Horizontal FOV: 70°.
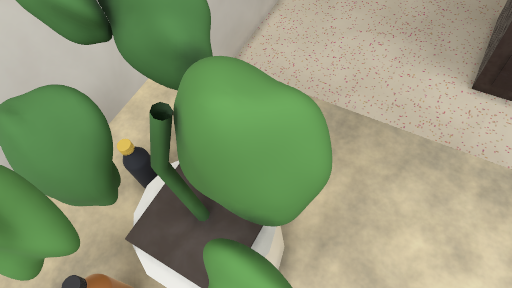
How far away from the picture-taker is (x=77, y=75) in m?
1.322

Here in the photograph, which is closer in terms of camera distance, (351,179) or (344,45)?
(351,179)

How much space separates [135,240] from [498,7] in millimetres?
2518

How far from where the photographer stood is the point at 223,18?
200.1cm

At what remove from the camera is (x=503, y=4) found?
7.326 ft

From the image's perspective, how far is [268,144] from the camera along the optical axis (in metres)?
0.324

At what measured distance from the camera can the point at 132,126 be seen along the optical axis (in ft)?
3.235

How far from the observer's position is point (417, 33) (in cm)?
219.8

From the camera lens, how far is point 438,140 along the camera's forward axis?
182.5 centimetres

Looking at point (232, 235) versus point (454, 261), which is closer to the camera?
point (232, 235)

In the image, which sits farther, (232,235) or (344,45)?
(344,45)

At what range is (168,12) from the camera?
40.0 cm

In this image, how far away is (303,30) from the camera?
232.5 centimetres

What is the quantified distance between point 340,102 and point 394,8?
0.818 metres

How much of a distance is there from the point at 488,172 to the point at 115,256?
33.00 inches

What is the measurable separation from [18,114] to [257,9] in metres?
2.062

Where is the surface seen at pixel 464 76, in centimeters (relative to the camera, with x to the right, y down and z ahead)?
(113.5, -36.7, 200.0)

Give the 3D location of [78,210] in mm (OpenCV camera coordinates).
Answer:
(-424, 159, 877)

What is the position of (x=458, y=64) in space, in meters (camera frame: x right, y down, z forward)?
(1.127, -0.443, 2.046)

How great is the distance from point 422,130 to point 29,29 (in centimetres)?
172.7

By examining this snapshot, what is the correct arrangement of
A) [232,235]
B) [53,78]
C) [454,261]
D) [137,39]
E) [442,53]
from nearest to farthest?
[137,39], [232,235], [454,261], [53,78], [442,53]

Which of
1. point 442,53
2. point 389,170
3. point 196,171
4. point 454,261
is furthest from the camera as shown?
point 442,53

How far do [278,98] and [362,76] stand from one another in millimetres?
1893
